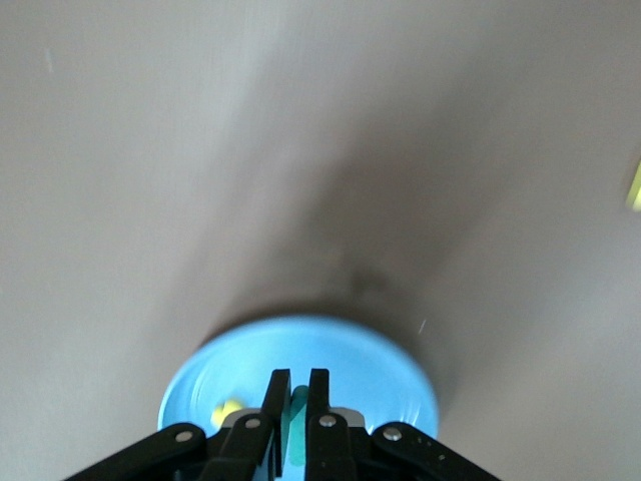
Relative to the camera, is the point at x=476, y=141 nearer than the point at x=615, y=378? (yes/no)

Yes

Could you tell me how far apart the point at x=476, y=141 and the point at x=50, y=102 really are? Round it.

About 24 centimeters

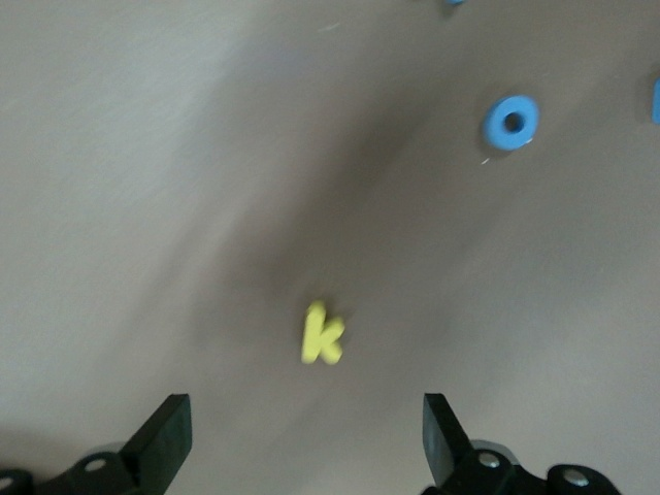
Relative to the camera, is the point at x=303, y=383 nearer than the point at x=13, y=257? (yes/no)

No

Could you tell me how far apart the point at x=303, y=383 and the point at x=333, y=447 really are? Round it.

About 6 centimeters

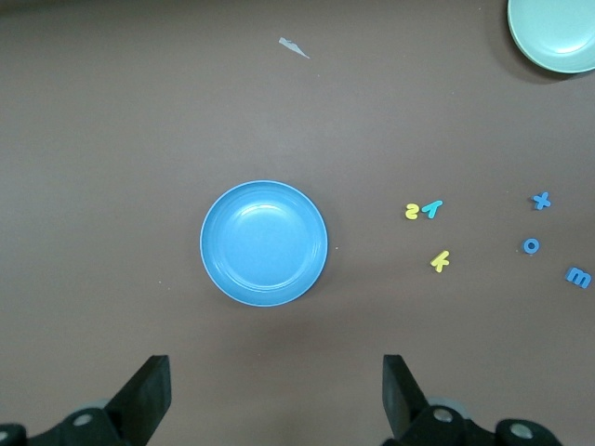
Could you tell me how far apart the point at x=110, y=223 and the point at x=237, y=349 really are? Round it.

About 29 centimeters

